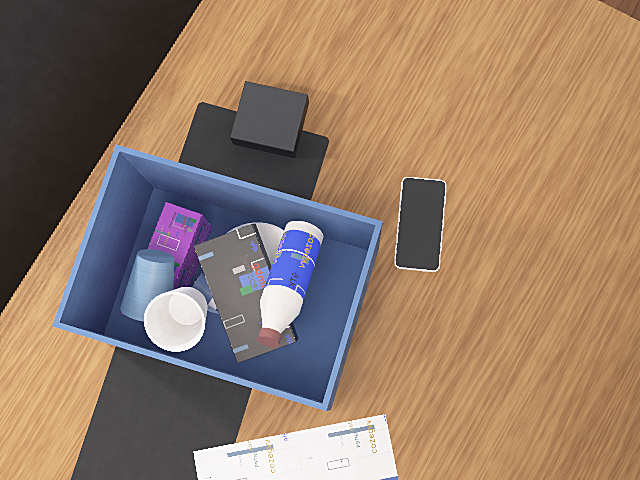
- Checking: how far is the cup near (176,319) from my camera right now? (Unit: m)
= 1.28
- What depth does the camera see the phone near (420,224) at? (Unit: m)
= 1.44
- Camera-to-box near (269,119) range? (Unit: m)
= 1.45
- Give me the difference in range between pixel (133,45) and pixel (313,177), the first being farther. (Unit: m)
= 0.45
- how far is the phone near (420,224) from the box near (269,119) in real life
(Unit: m)
= 0.29
- Estimate depth: pixel (291,111). (Unit: m)
= 1.45
